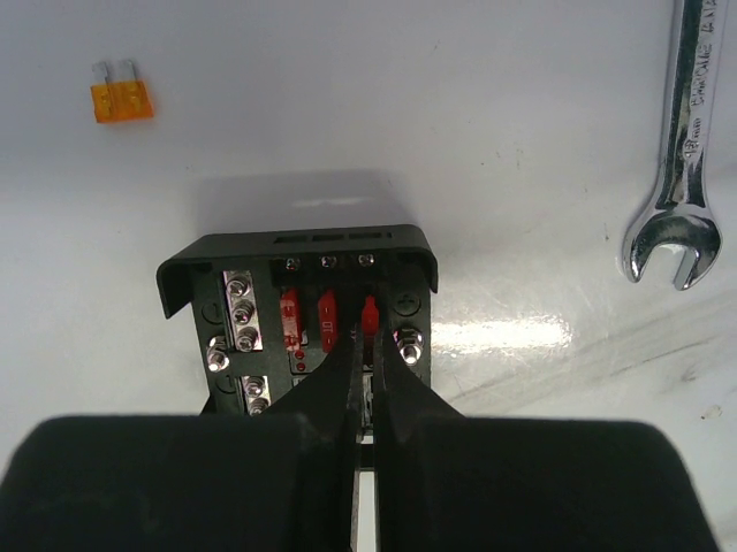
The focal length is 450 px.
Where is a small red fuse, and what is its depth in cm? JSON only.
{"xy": [288, 304], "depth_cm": 14.5}
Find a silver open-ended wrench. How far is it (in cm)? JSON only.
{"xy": [676, 217], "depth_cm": 16.0}
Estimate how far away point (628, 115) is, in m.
0.153
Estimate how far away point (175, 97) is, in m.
0.154
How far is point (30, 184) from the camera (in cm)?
16.6
